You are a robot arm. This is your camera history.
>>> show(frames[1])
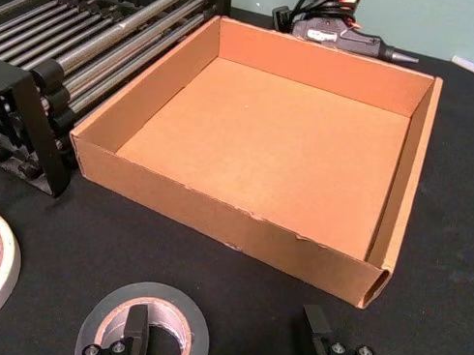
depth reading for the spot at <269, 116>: 323 millimeters.
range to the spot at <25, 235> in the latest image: 225 millimeters.
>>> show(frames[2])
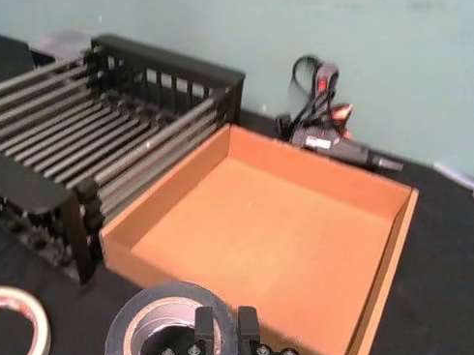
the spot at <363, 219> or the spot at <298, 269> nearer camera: The spot at <298, 269>.
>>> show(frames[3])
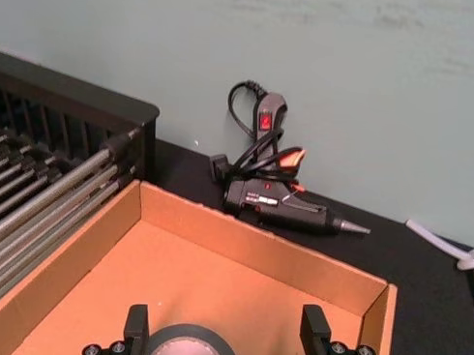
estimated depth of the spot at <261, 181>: 323 millimeters.
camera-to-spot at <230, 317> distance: 253 millimeters.
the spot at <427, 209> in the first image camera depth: 266 millimeters.
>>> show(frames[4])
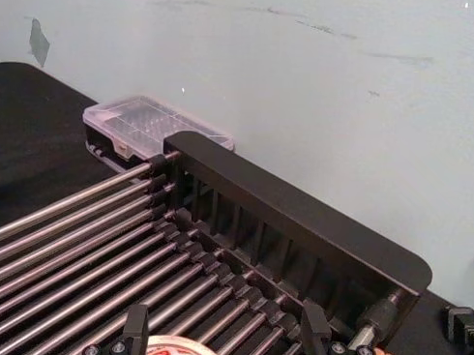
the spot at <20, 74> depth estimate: 632 millimeters.
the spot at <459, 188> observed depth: 279 millimeters.
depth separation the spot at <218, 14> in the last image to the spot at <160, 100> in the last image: 105 millimeters.
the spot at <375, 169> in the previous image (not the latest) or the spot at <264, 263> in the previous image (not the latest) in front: The spot at <264, 263> in the previous image (not the latest).
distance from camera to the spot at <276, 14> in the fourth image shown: 326 millimeters.
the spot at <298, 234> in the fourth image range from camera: 248 millimeters.
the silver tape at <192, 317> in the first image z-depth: 182 millimeters.
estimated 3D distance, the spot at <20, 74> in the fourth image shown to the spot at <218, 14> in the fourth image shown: 440 millimeters.
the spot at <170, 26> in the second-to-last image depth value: 348 millimeters.
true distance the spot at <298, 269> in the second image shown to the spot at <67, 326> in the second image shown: 184 millimeters.
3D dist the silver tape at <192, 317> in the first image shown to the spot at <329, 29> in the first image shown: 310 millimeters.
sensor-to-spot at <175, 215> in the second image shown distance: 357 millimeters.
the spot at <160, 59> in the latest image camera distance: 445 millimeters.
